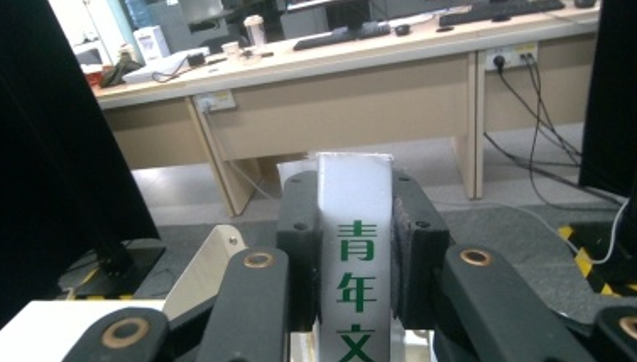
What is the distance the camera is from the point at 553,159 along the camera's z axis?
1811 millimetres

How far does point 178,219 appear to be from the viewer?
2.029 m

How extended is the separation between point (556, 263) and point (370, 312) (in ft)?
4.868

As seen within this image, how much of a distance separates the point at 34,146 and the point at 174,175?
3.946 feet

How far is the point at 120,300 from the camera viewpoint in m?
1.543

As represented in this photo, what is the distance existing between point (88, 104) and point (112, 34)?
4152 millimetres

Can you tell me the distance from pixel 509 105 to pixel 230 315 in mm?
1589

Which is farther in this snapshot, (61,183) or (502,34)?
(61,183)

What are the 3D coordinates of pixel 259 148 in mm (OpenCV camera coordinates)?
(-276, -154, 1709)

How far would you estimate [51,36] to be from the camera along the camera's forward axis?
1183 mm

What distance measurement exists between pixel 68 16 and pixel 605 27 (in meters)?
5.366

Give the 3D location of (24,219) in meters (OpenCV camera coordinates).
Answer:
(-1.132, 0.146, 1.393)

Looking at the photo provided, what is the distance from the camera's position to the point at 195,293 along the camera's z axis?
0.349 metres

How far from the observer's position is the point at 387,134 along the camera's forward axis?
5.163 ft

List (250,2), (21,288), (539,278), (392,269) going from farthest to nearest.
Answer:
(250,2) > (21,288) > (539,278) > (392,269)

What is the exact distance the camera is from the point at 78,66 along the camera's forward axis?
1231mm

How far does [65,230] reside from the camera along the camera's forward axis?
1.566 metres

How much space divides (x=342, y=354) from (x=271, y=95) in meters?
1.529

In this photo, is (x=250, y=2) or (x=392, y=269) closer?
(x=392, y=269)

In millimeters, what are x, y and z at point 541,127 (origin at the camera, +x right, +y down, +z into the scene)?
(888, -213, 1463)

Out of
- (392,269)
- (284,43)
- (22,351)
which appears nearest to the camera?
(392,269)

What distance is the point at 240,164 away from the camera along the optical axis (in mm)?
1925
